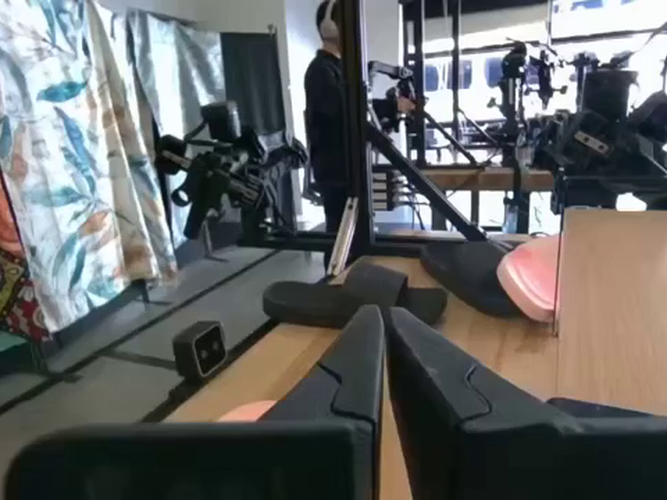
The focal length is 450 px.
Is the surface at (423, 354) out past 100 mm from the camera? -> no
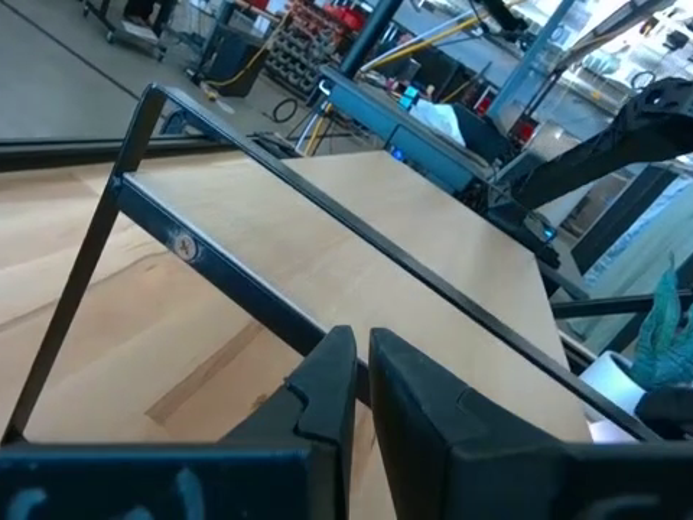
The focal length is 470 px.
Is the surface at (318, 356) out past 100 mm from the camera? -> no
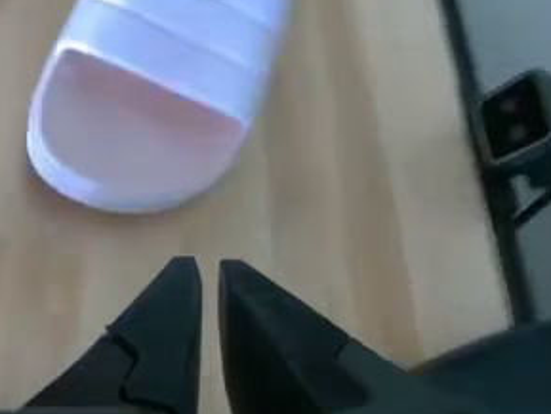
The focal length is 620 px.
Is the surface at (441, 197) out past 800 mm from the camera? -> no
